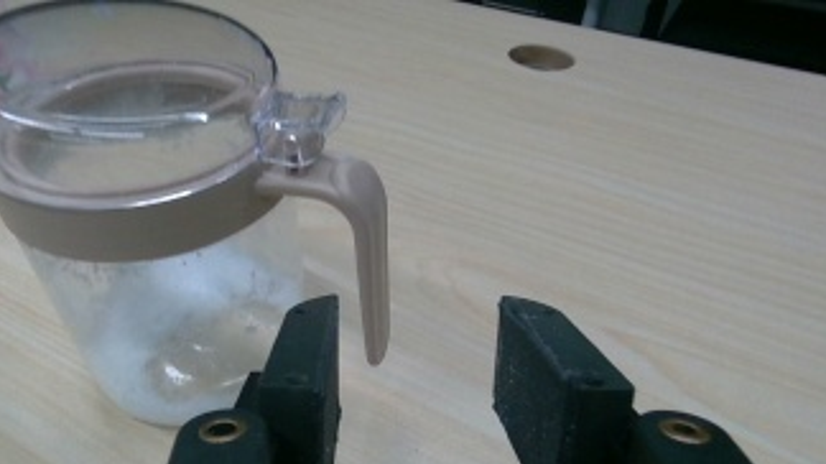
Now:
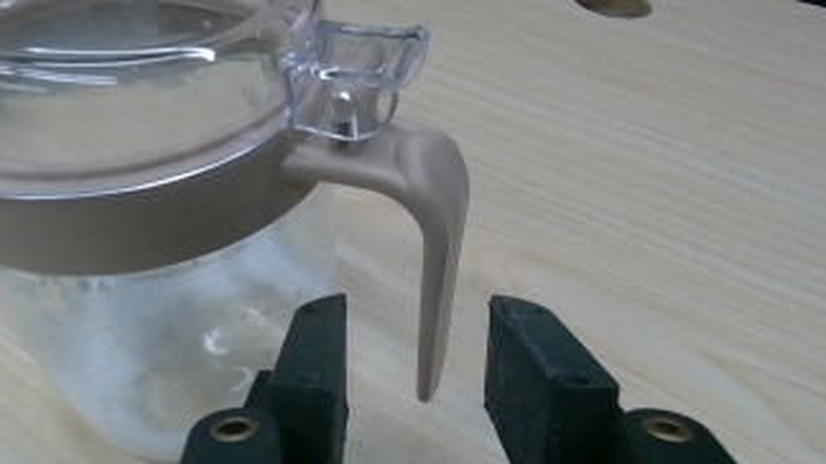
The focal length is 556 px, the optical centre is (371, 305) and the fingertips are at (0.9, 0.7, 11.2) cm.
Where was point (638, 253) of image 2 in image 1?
[555, 257]
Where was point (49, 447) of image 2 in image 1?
[82, 422]
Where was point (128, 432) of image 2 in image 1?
[146, 402]
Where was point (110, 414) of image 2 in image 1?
[132, 385]
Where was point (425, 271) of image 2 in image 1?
[356, 261]
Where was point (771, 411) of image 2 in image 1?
[660, 372]
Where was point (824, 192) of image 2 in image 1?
[710, 202]
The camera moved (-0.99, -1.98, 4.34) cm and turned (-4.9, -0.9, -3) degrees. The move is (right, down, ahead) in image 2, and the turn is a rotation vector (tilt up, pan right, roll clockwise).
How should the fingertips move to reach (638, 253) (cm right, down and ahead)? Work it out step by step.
In image 1: (555, 257)
Lens distortion: small
With the camera's turn undone = (555, 257) rotated by (4.9, 0.9, 3) degrees = (570, 218)
Disparity in x = 570 - 638 = -68 px
Pixels from centre = 570 - 371 = 199 px
Depth = (focal length * move right - pixels from centre * move ahead) / disparity = (556 * (-0.99) - 199 * 4.34) / (-68) = (-550.44 - 863.66) / (-68) = -1414.1 / (-68) = 20.8 cm
Right of the camera = (x - centre x) * depth / focal length = (638 - 371) * 20.8 / 556 = 10.0 cm
Down from the camera = (y - centre y) * depth / focal length = (253 - 305) * 20.8 / 556 = -1.9 cm
Offset = (right, down, depth) - fingertips = (10.0, -1.9, 20.8) - (0.9, 0.7, 11.2) = (9.1, -2.6, 9.6) cm
Would closing now pinch that exact spot? no
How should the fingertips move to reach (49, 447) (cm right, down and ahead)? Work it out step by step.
In image 1: (82, 422)
Lens distortion: small
With the camera's turn undone = (82, 422) rotated by (4.9, 0.9, 3) degrees = (92, 358)
Disparity in y = 358 - 447 = -89 px
Pixels from centre = 358 - 305 = 53 px
Depth = (focal length * move down - pixels from centre * move ahead) / disparity = (556 * (-1.98) - 53 * 4.34) / (-89) = (-1100.88 - 230.02) / (-89) = -1330.9 / (-89) = 15.0 cm
Right of the camera = (x - centre x) * depth / focal length = (49 - 371) * 15.0 / 556 = -8.7 cm
Down from the camera = (y - centre y) * depth / focal length = (447 - 305) * 15.0 / 556 = 3.8 cm
Offset = (right, down, depth) - fingertips = (-8.7, 3.8, 15.0) - (0.9, 0.7, 11.2) = (-9.6, 3.1, 3.8) cm
Would closing now pinch that exact spot? no
